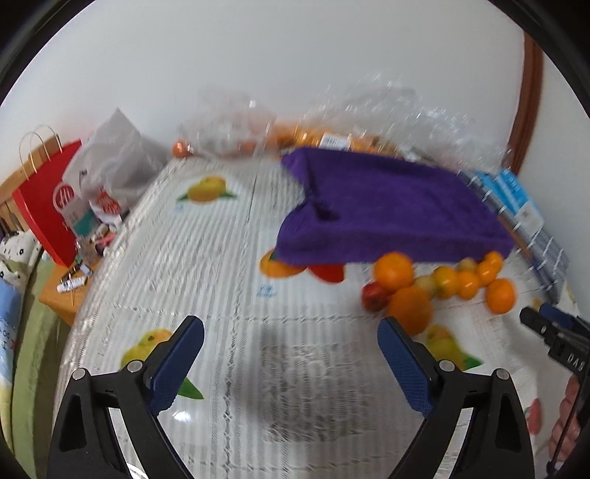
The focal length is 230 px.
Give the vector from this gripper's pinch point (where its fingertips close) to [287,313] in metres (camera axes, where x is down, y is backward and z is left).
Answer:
(0.013, -0.052, 0.004)

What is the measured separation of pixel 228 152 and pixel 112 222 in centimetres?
36.2

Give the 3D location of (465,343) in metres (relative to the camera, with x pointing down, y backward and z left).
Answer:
(0.086, -0.160, -0.170)

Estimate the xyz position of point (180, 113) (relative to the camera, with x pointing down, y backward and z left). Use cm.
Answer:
(-33.5, -41.2, 26.3)

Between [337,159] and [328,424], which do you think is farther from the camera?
[337,159]

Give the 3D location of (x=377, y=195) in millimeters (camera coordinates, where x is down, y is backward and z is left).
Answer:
(-88, -307, -125)

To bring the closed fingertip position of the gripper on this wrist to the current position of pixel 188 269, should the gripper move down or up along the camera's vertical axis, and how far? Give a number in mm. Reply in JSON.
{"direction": "up", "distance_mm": 21}

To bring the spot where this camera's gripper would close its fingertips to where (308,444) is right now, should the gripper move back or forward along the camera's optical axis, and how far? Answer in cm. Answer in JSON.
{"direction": "back", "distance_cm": 1.9}

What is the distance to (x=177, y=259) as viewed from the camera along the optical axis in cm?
21.4

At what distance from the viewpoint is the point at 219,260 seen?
21.6 centimetres

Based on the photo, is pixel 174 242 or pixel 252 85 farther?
pixel 252 85

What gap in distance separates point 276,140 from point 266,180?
13.7cm

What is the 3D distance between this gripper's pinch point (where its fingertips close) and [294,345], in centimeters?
4.8

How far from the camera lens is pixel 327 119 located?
1.332 feet

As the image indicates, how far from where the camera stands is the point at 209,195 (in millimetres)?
289

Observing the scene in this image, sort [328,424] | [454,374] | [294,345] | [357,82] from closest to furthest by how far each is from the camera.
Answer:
[454,374] → [328,424] → [294,345] → [357,82]

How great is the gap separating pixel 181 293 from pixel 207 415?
11.1 centimetres

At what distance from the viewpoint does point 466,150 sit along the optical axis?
0.424 m

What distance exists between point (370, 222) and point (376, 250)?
62mm

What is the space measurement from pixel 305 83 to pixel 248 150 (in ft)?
0.754

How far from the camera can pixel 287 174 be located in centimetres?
33.8

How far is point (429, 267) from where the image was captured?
0.738 ft

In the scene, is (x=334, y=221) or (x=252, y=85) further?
(x=252, y=85)

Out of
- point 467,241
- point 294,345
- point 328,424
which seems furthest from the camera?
point 467,241

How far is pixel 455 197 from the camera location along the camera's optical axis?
1.055 feet

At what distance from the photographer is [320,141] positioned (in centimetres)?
39.8

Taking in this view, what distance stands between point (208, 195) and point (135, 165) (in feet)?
0.843
